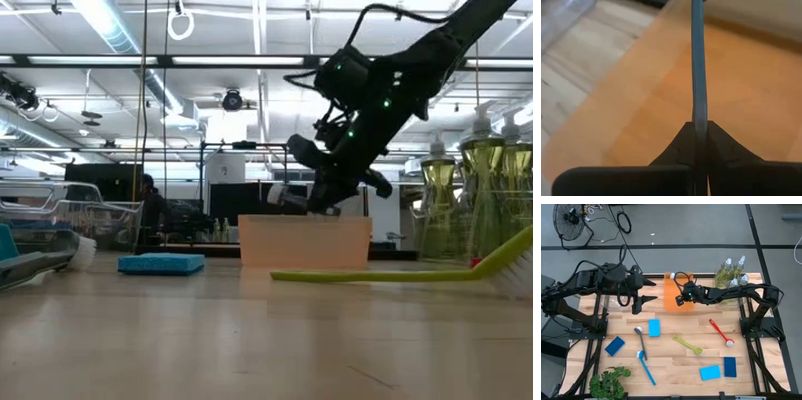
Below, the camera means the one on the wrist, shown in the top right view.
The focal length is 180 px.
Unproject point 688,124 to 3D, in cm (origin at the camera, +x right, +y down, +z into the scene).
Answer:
(1.0, 1.5, 10.1)

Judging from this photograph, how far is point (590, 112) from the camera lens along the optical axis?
0.786 ft

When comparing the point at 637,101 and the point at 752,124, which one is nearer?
the point at 752,124

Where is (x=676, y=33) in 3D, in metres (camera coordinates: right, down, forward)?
(0.008, -0.095, 0.263)

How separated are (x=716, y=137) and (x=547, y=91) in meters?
0.29

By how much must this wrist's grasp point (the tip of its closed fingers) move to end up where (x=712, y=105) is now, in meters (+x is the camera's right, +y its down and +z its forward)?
(0.030, -0.011, 0.093)

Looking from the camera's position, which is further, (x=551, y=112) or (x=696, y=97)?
(x=551, y=112)

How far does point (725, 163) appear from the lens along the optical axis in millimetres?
59

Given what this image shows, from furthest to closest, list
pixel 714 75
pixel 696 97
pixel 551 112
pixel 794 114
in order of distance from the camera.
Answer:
1. pixel 551 112
2. pixel 714 75
3. pixel 794 114
4. pixel 696 97

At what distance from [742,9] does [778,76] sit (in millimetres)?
90

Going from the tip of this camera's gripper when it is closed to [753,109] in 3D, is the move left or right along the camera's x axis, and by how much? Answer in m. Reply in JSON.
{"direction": "right", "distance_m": 0.073}

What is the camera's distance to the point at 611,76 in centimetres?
25.9

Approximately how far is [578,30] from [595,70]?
0.11 m

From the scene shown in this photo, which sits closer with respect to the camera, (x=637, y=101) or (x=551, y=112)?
(x=637, y=101)

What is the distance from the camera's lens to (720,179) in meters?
0.07

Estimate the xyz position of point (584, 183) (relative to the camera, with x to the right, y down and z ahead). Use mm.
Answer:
(-18, 17, 36)

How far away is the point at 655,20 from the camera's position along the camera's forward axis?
0.29m

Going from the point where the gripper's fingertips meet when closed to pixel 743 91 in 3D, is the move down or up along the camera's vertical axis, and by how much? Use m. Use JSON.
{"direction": "up", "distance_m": 0.026}

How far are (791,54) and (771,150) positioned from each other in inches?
4.69

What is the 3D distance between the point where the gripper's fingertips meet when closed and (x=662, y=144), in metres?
0.10

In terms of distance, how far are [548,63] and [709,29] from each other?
26.9cm

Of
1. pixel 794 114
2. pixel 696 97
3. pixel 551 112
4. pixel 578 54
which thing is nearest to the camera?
pixel 696 97

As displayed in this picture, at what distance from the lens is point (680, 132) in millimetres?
86

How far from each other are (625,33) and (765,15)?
0.21 m

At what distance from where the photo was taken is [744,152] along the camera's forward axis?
0.216 feet

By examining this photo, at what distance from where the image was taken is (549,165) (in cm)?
21.9

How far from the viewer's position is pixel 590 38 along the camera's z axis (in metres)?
0.31
